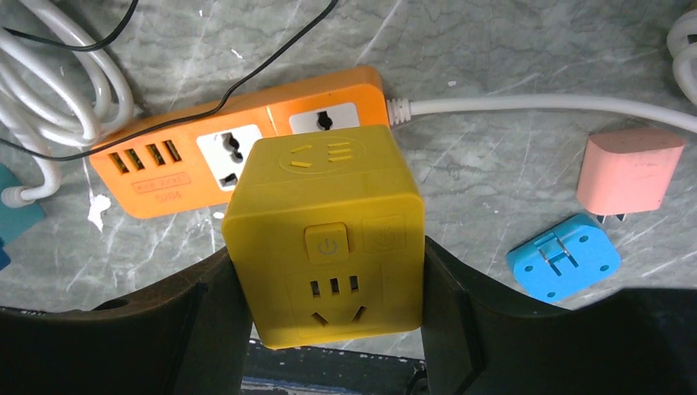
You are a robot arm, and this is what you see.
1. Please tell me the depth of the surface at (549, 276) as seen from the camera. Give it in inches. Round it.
It's about 10 in away.
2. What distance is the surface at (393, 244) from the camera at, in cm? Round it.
Approximately 11 cm.
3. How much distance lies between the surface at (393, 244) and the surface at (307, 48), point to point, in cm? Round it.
Roughly 13 cm.
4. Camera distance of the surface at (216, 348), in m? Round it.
About 0.10 m from the camera.
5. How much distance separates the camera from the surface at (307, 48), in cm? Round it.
It's 19 cm away.
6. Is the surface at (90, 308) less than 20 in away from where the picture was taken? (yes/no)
yes
